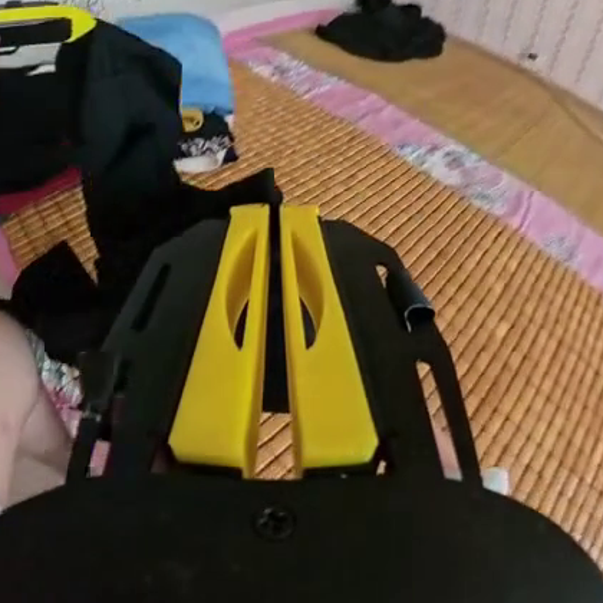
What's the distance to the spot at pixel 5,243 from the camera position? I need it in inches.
Roughly 26.3 inches.
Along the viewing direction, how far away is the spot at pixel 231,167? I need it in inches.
Roughly 31.5 inches.
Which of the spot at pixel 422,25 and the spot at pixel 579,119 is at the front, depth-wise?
The spot at pixel 579,119.
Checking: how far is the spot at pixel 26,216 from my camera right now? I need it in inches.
Roughly 27.0 inches.
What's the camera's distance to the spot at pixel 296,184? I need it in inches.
Roughly 31.2 inches.
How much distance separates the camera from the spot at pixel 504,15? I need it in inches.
Roughly 48.8 inches.
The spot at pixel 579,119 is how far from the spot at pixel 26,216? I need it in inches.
Roughly 64.0 inches.
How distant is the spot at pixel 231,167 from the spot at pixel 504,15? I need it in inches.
Roughly 53.4 inches.
